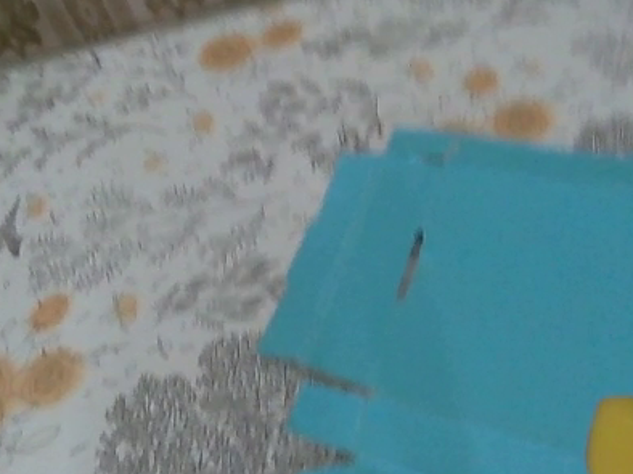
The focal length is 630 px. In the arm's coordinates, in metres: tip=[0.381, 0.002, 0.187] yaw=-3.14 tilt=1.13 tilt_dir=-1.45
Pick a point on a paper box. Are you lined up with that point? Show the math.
Paper box: at (555, 306)
Spot straight below the gripper: below the picture
Gap right in the picture ≈ 0.082 m
Gap up in the picture ≈ 0.102 m
Picture right, in the arm's axes = (cos(yaw), sin(yaw)) = (cos(-3.14), sin(-3.14)) = (-1.000, -0.002)
Picture up, in the arm's axes = (-sin(yaw), cos(yaw)) = (0.002, -1.000)
Move = gap right × picture right + gap up × picture up = 0.082 × (-1.000, -0.002) + 0.102 × (0.002, -1.000) = (-0.082, -0.102) m
Goal = tip + move = (0.381, 0.002) + (-0.082, -0.102) = (0.299, -0.100) m
Length of the move = √((-0.082)² + (-0.102)²) = 0.131 m
Lined up (within 0.02 m)? 0.131 ≥ 0.02, so no
